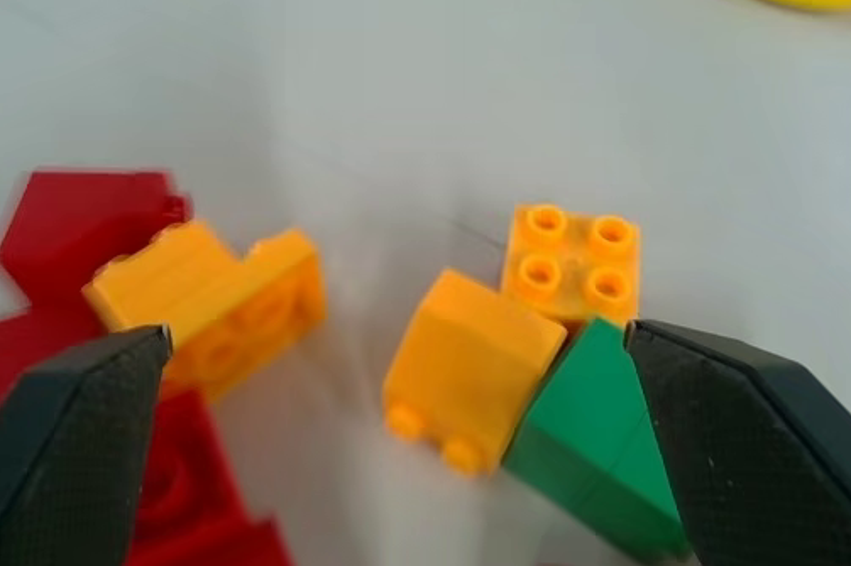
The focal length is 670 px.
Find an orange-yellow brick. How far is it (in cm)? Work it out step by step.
Position in the image: (466, 365)
Endpoints: (401, 340), (525, 405)
Size in the image = sqrt((525 - 401)^2 + (405 - 340)^2) = 140 px
Actual size ≈ 2.7 cm
Distance from the camera = focal length * actual size / size in the image = 670 * 2.7 / 140 = 12.9 cm
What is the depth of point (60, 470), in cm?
6.5
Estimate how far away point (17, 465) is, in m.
0.061
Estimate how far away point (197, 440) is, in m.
0.120
